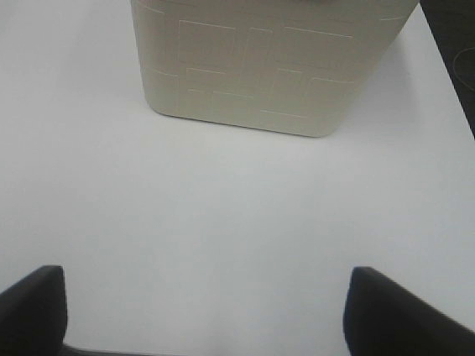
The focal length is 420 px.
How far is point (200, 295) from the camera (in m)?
0.359
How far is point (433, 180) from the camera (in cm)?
44.5
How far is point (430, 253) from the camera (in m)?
0.398
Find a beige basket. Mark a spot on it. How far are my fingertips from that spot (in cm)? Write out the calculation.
Where the fingertips would meet: pixel (207, 296), depth ≈ 12.0 cm
Beige basket: pixel (274, 75), depth ≈ 38.4 cm
Forward = object depth − fingertip depth = 38.4 − 12.0 = 26.4 cm
Right of the fingertips ≈ 6.1 cm
Down from the fingertips ≈ -13.3 cm
Straight-line distance = √(forward² + right² + down²) = √(26.4² + 6.1² + (-13.3)²) = 30.2 cm
